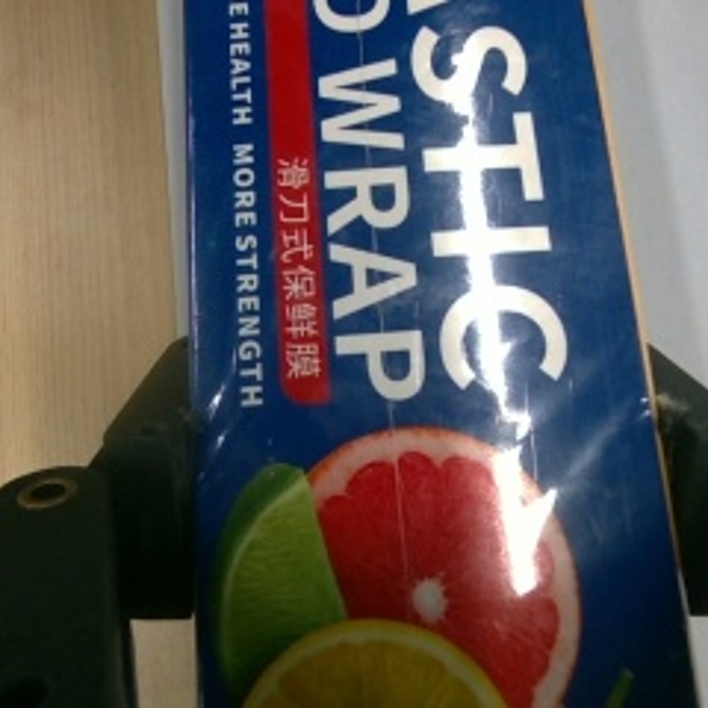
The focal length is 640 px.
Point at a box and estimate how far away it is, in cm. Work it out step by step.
Position in the image: (423, 370)
Opposite edges: (192, 356), (640, 349)
Size in the image = sqrt((640 - 192)^2 + (356 - 349)^2) = 448 px
True size: about 4.4 cm
Distance = focal length * true size / size in the image = 640 * 4.4 / 448 = 6.3 cm
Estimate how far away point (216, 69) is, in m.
0.068
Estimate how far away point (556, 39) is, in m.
0.068
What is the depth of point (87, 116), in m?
0.187
